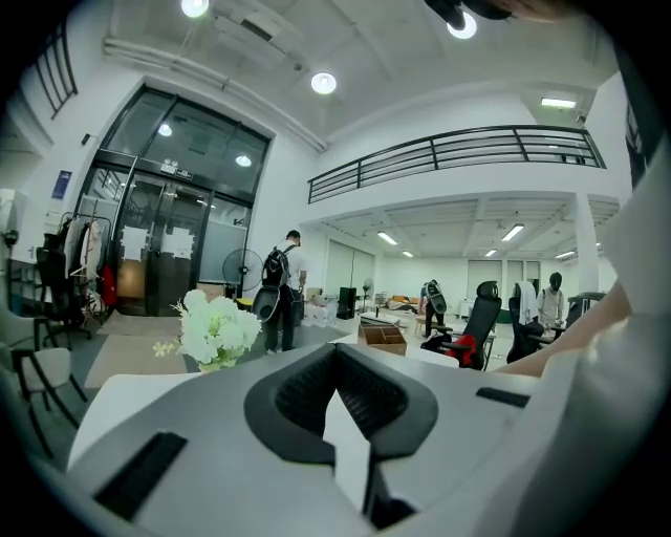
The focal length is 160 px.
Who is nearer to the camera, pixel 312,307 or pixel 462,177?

pixel 462,177

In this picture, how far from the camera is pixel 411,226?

about 13 feet

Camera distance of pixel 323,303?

about 14 feet

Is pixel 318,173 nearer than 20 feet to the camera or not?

yes

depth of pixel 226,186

about 10 feet

